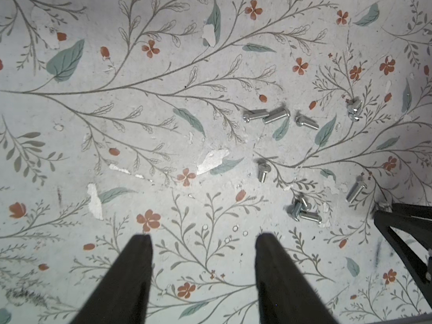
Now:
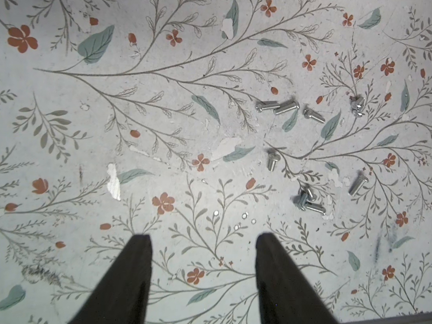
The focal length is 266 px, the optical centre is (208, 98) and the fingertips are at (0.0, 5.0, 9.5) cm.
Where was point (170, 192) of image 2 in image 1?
[156, 209]
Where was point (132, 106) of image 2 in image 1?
[109, 123]
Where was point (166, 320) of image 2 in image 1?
out of view
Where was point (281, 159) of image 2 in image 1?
[273, 169]
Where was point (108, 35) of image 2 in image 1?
[78, 50]
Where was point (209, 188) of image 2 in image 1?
[196, 202]
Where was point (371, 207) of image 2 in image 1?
[371, 212]
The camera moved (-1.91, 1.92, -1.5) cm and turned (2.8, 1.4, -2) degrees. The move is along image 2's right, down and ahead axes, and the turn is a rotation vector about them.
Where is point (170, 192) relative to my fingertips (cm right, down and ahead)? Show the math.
Match in image 1: (156, 209)
Lens distortion: small
Without the rotation = (156, 209) rotated by (-2.8, -1.4, 2) degrees = (144, 223)
Shift in y = 223 − 192 = 31 px
Pixels from centre = 223 − 98 = 125 px
Depth = (focal length × move down − pixels from centre × move ahead) / shift = (266 × 1.92 − 125 × (-1.5)) / 31 = (510.72 − (-187.5)) / 31 = 698.22 / 31 = 22.5 cm
Right of the camera ≈ -3.2 cm
Down from the camera ≈ 7.4 cm
Offset = (right, down, depth) − fingertips = (-3.2, 7.4, 22.5) − (0.0, 5.0, 9.5) = (-3.2, 2.4, 13.0) cm
Between the fingers? no
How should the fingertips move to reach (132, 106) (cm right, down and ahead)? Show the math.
Match in image 1: (109, 123)
Lens distortion: small
Without the rotation = (109, 123) rotated by (-2.8, -1.4, 2) degrees = (100, 133)
Shift in x = 100 − 132 = -32 px
Pixels from centre = 100 − 208 = -108 px
Depth = (focal length × move right − pixels from centre × move ahead) / shift = (266 × (-1.91) − (-108) × (-1.5)) / (-32) = (-508.06 − 162) / (-32) = -670.06 / (-32) = 20.9 cm
Right of the camera = (x − centre x) × depth / focal length = (132 − 208) × 20.9 / 266 = -6.0 cm
Down from the camera = (y − centre y) × depth / focal length = (106 − 98) × 20.9 / 266 = 0.6 cm
Offset = (right, down, depth) − fingertips = (-6.0, 0.6, 20.9) − (0.0, 5.0, 9.5) = (-6.0, -4.4, 11.4) cm
Between the fingers? no
